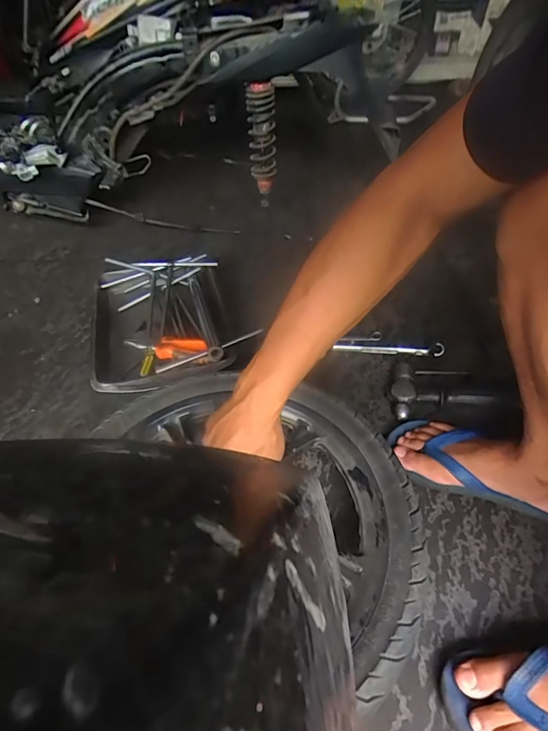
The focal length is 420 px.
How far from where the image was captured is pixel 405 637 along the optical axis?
0.40 metres

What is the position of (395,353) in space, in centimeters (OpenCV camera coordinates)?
(21.7, -2.1, 74.5)

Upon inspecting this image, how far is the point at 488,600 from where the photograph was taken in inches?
19.26

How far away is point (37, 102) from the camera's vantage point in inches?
43.68

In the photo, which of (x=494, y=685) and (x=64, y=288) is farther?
(x=64, y=288)

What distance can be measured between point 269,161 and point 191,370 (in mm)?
559

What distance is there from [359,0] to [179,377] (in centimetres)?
144.7

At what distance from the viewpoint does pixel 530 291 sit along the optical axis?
13.41 inches

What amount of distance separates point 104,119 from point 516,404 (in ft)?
3.23

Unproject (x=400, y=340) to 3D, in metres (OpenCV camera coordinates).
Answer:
(0.239, -0.046, 0.786)

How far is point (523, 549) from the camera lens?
52.7 cm

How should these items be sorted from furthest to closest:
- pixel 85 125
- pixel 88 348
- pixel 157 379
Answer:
pixel 85 125
pixel 88 348
pixel 157 379

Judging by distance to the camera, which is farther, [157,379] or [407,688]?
[157,379]

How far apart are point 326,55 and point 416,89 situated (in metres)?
0.97

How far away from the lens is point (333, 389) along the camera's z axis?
0.72 m

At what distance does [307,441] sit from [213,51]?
74.7 centimetres

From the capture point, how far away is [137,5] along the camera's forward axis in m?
1.10

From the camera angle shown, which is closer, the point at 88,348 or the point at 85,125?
the point at 88,348

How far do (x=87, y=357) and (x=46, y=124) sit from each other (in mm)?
565

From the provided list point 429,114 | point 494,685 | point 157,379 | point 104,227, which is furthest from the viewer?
point 429,114

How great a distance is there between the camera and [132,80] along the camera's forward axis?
2.816 feet

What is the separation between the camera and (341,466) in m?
0.55

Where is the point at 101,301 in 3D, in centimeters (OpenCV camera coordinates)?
(-35.4, -13.1, 85.4)
